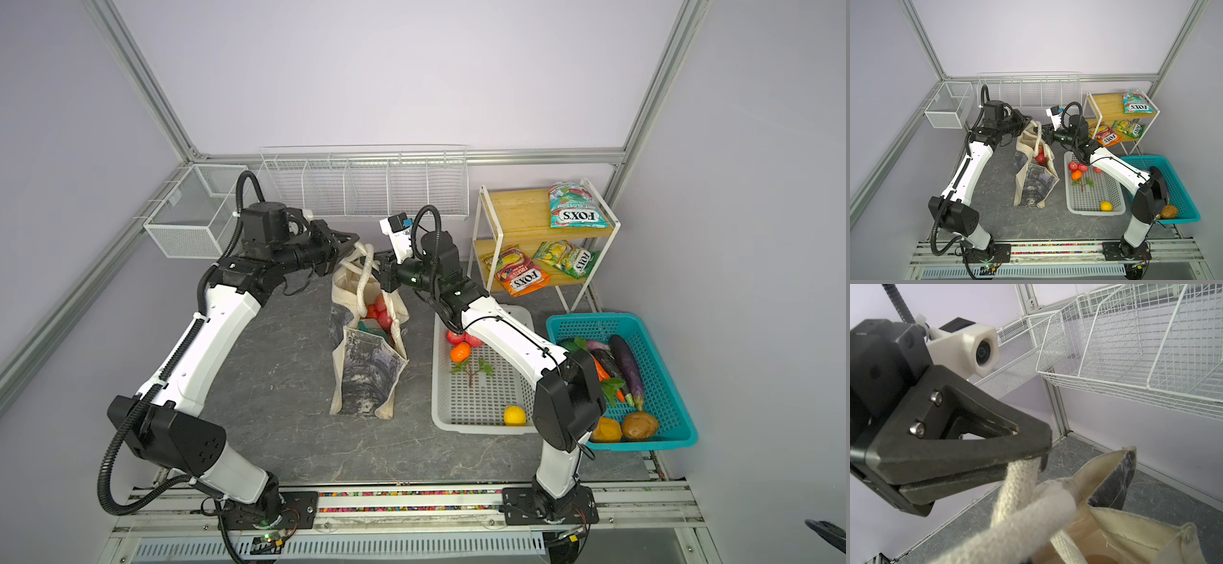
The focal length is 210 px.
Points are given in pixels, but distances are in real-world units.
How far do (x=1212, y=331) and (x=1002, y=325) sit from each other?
446 mm

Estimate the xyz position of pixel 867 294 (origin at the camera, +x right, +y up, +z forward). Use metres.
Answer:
(-0.370, 0.264, 0.398)

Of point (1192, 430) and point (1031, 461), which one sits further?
point (1192, 430)

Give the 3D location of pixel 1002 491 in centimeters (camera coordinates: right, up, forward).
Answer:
(-1.5, -2.7, 8.7)

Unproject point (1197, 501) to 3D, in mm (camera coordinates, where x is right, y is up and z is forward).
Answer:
(312, -145, 468)

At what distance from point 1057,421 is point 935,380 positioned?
2.238ft

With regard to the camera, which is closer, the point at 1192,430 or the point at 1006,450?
the point at 1006,450

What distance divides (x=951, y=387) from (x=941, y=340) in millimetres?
55

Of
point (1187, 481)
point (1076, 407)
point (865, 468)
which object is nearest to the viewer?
point (865, 468)

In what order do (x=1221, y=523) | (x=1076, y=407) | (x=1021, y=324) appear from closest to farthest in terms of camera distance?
(x=1221, y=523) < (x=1021, y=324) < (x=1076, y=407)

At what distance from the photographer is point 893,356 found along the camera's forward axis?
94 mm

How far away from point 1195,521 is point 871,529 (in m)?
0.781

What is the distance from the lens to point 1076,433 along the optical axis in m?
0.770

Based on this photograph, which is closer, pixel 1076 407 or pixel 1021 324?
pixel 1021 324

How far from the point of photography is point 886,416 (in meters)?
0.090

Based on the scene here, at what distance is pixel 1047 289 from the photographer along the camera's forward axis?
54.7 centimetres

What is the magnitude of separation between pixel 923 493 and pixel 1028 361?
1.374 ft

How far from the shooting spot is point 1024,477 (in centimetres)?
9.2

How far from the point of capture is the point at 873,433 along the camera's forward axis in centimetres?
8.4

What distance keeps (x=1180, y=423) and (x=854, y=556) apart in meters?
0.884

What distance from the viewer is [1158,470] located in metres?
0.562

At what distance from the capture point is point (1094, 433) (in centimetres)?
69.6

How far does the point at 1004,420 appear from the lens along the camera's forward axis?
4.23 inches
